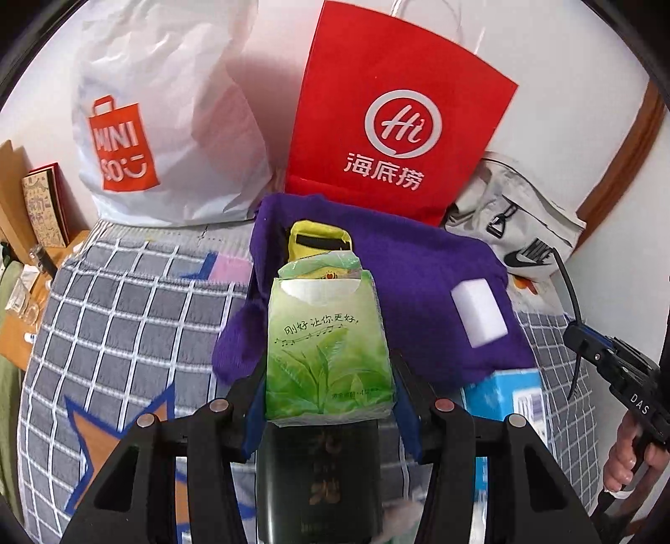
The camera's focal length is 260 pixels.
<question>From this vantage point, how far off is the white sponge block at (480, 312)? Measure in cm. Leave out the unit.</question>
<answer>27.3</answer>
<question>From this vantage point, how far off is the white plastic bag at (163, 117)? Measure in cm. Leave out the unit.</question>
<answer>13.2</answer>
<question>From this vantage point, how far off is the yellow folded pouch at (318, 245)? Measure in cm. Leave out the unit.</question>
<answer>27.6</answer>
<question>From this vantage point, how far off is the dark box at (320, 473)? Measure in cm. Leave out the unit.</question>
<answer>12.5</answer>
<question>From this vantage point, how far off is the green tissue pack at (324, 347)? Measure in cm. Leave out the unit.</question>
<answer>10.2</answer>
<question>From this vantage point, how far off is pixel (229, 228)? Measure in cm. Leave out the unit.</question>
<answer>28.6</answer>
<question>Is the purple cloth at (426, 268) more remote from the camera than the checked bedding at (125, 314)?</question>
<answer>yes</answer>
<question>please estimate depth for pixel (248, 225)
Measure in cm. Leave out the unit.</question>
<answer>29.8</answer>
